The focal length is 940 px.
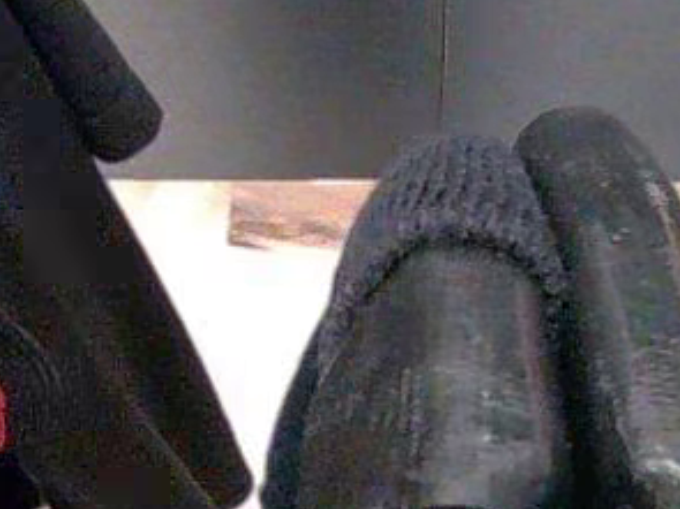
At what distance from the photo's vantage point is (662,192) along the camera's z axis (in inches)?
2.97

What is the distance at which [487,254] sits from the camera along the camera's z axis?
65 mm

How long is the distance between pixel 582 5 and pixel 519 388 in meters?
0.580

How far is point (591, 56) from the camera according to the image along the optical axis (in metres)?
0.622

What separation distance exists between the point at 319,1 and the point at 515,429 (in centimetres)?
57.7

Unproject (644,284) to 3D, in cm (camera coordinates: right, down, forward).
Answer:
(2.1, 0.2, 6.3)

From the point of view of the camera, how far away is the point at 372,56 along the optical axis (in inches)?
25.12

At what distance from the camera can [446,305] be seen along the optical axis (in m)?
0.061

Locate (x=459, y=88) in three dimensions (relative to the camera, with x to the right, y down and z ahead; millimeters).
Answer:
(85, -117, 651)

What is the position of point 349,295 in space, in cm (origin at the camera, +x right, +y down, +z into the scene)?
(0.1, 0.3, 6.8)

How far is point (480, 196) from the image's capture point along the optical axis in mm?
69

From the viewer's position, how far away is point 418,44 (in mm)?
628

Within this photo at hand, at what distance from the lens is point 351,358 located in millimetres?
63

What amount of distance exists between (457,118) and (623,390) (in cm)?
62.6

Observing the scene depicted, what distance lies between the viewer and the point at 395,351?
60 millimetres
